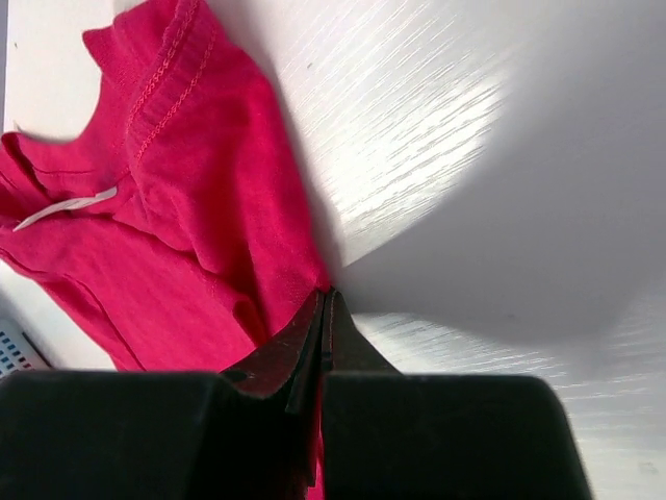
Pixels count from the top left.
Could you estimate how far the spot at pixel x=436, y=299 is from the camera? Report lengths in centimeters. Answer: approx. 12.4 centimeters
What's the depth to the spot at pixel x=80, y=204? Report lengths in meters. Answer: approx. 0.223 meters
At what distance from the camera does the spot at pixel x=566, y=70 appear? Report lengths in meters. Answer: approx. 0.079 meters
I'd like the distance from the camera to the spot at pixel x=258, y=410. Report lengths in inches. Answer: approx. 1.8 inches
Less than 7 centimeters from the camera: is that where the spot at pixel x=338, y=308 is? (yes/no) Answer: no
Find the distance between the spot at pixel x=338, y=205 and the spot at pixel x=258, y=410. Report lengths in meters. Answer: approx. 0.089 meters
